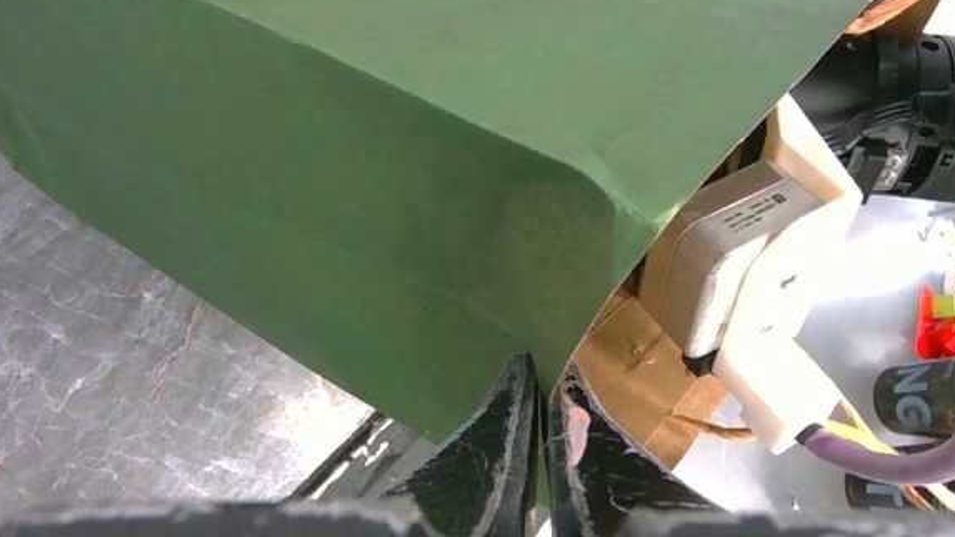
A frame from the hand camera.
Q: Relative to the gripper, how far over to the left or right is the green paper bag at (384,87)? Give it in cm. Count left as positive.
A: 2.8
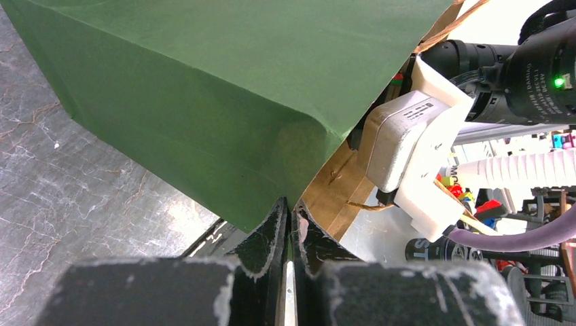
Q: Relative to the gripper, how far over to the left or right is the green paper bag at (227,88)? Give it in cm. Count left as positive.
A: 2.6
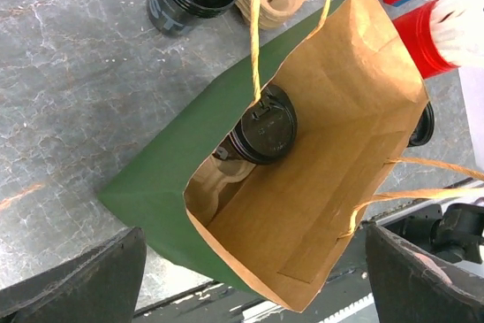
Q: Relative to the gripper, how far over to the left or right is the green paper bag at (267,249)? Give it in cm. Positive means left.
A: -1.0
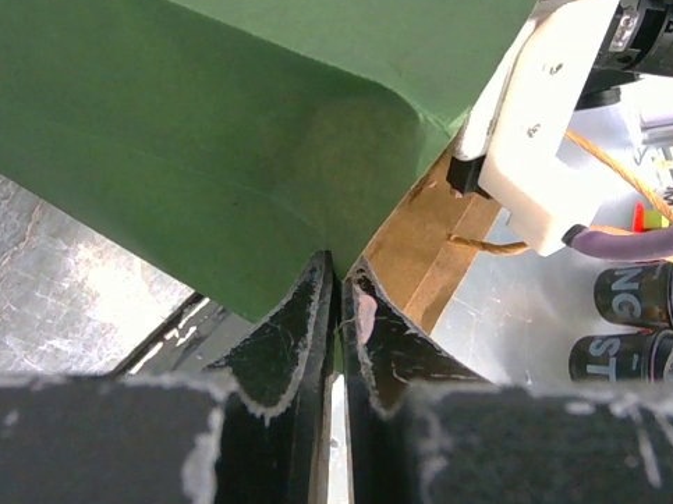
Q: Relative to the gripper, how far over to the left or right is the green paper bag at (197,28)? Give it in cm. Positive means left.
A: 2.9
